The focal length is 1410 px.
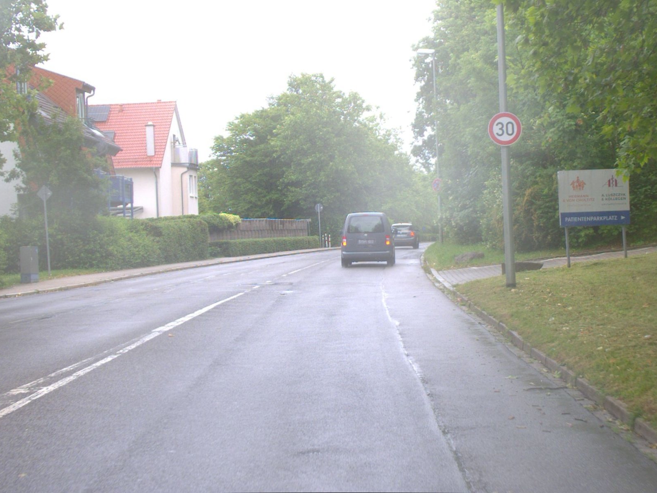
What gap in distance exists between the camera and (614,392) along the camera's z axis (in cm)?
1159

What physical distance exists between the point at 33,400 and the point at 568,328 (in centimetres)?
675

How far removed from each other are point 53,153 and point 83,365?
38729mm

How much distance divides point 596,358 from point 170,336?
24.1 feet

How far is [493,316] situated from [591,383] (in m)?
8.98

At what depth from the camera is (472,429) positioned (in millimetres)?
10468

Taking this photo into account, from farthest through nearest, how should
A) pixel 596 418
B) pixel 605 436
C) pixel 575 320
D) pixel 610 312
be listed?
pixel 610 312 → pixel 575 320 → pixel 596 418 → pixel 605 436

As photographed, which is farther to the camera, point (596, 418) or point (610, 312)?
point (610, 312)

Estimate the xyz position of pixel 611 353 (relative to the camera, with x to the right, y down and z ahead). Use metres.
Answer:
(2.74, 1.03, 13.59)

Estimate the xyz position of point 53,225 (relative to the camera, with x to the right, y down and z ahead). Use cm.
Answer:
(-1014, -76, 5184)

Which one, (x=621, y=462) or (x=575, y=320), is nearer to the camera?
(x=621, y=462)

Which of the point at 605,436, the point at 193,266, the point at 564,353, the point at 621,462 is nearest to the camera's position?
the point at 621,462

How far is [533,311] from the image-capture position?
64.1ft

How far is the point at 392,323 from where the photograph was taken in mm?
20330

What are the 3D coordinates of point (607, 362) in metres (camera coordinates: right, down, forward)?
(2.59, 1.07, 13.06)

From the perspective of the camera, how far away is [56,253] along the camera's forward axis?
52.9 metres

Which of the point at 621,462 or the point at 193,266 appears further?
the point at 193,266

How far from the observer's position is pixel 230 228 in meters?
75.4

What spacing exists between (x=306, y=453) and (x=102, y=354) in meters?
7.85

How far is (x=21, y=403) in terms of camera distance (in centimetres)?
1212

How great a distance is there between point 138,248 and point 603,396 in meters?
44.2

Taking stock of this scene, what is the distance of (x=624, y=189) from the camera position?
3021 centimetres

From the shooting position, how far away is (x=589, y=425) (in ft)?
35.0
